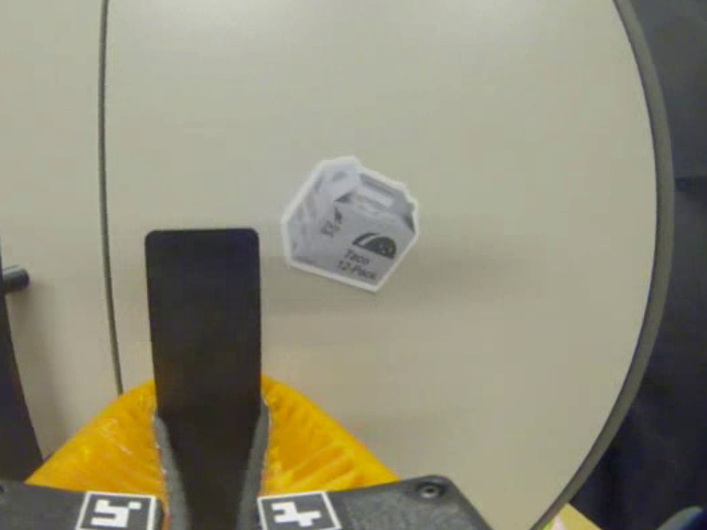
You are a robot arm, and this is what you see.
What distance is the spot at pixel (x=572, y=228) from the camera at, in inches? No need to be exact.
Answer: 7 in
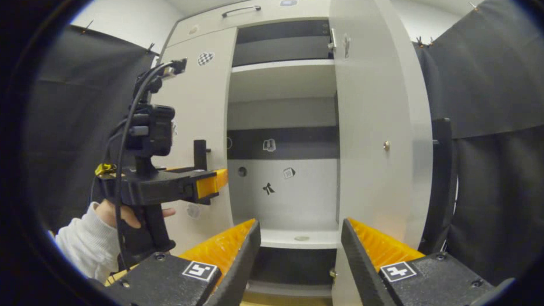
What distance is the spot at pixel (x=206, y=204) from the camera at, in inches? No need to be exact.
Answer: 14 in
